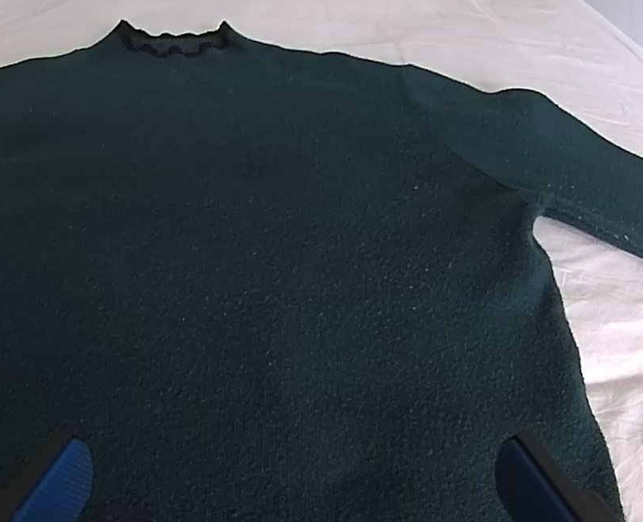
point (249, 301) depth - 226mm
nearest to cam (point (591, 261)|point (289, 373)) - Point (289, 373)
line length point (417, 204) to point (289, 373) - 131mm
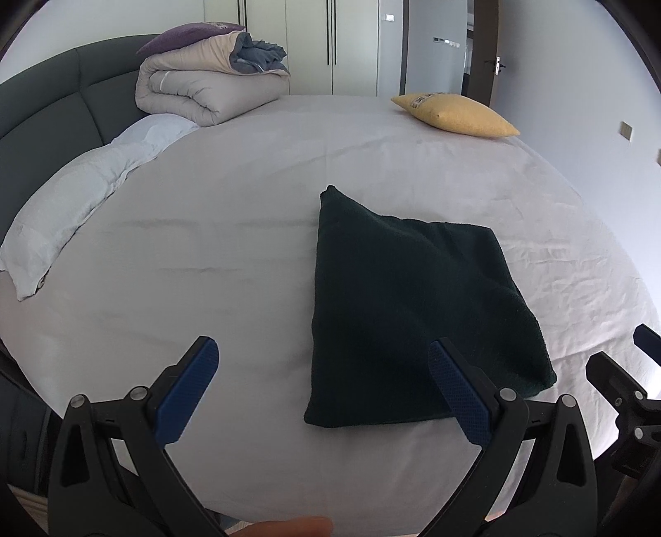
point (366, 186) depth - 460mm
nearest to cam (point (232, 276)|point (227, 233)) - Point (232, 276)
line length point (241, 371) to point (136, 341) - 151mm
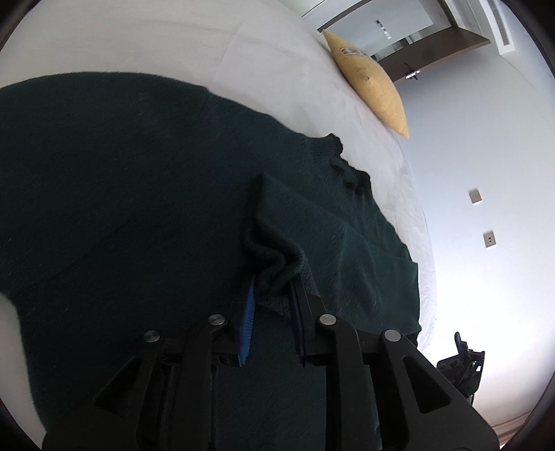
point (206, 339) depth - 66mm
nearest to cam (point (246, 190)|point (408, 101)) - Point (246, 190)
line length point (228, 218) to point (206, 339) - 83mm
